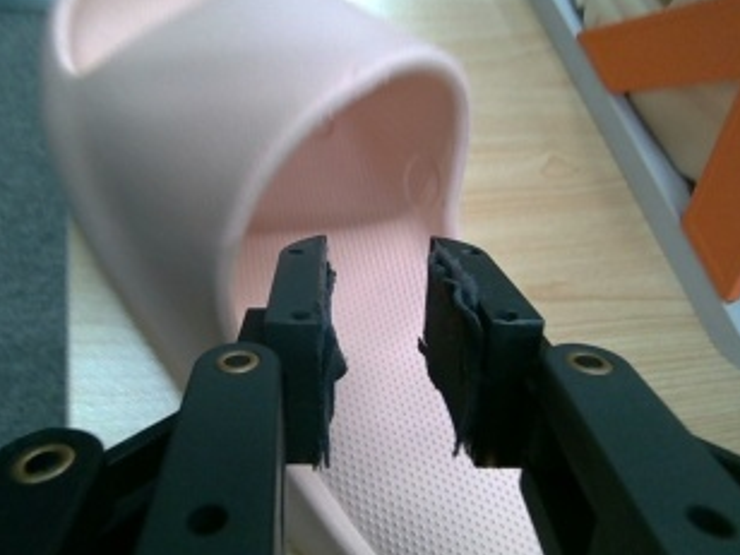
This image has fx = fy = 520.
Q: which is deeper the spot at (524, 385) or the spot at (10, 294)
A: the spot at (10, 294)
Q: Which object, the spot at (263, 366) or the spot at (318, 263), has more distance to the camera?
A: the spot at (318, 263)
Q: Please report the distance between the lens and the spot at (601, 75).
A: approximately 0.255 m
